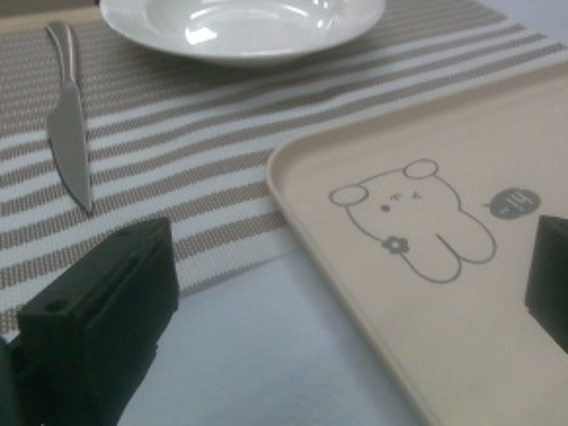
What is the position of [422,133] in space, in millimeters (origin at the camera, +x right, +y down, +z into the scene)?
(84, -48, 251)

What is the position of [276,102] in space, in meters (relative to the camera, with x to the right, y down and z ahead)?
(-0.005, -0.073, 0.280)

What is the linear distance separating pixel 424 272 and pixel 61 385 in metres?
0.153

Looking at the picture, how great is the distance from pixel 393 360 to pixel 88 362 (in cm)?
11.6

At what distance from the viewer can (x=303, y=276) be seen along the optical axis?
18.5cm

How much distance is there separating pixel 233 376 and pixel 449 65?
27.6cm

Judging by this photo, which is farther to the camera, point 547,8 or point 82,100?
point 547,8

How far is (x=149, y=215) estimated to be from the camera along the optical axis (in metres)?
0.209

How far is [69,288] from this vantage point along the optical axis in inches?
2.67

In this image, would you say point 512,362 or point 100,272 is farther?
point 512,362

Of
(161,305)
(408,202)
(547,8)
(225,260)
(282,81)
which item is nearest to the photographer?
(161,305)

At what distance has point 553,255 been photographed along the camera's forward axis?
82 millimetres

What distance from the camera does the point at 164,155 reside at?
0.241 m

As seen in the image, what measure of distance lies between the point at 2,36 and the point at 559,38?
0.461 meters

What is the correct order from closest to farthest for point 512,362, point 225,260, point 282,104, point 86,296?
point 86,296
point 512,362
point 225,260
point 282,104

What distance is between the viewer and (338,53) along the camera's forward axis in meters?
0.326

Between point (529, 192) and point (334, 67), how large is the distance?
0.536ft

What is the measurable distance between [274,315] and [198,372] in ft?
0.117

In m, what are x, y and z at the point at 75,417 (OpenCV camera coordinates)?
(-0.030, 0.030, 0.063)

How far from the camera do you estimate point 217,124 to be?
0.261 m

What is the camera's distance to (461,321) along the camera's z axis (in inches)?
6.58

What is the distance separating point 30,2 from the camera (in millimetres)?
1196

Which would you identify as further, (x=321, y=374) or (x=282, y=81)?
(x=282, y=81)
